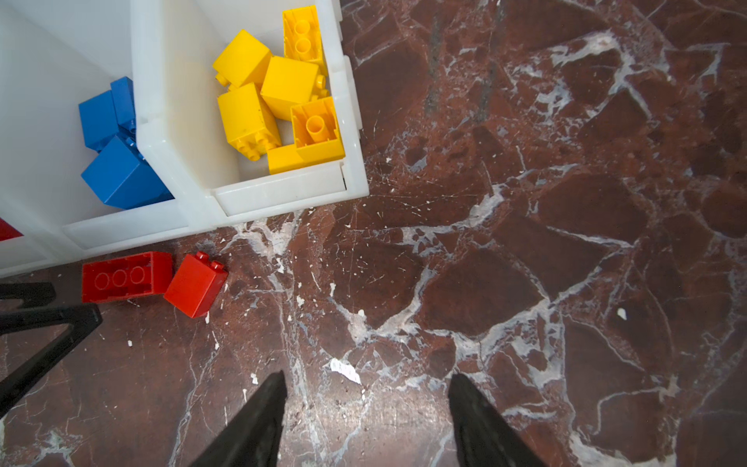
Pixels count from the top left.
Shift the hand to face the white plastic end bin seen at [71, 44]: how much over and up or down? Reply in plain English. Answer: Needs 24.4 cm left and 12.2 cm up to point at the white plastic end bin seen at [71, 44].
Shift the hand to face the yellow brick seen at [250, 123]: how much over and up or down? Reply in plain English. Answer: Needs 8.4 cm left and 6.8 cm up to point at the yellow brick seen at [250, 123].
Shift the hand to face the blue lego seen at [120, 177]: how much over and up or down? Reply in plain English. Answer: Needs 17.4 cm left and 3.6 cm up to point at the blue lego seen at [120, 177].
What side-to-side motion aligns the claw with the red lego seen at [133, 276]? Reply in plain English. Answer: Around 18.3 cm left.
How far in the gripper's pointing direction does the blue lego seen at [120, 177] lie beyond the fingertips? Reply in plain English. Answer: The blue lego seen at [120, 177] is 12.8 cm ahead.
How far to go forward till I'm level with the white plastic end bin seen at [71, 44]? Reply in plain English. Answer: About 20.7 cm.
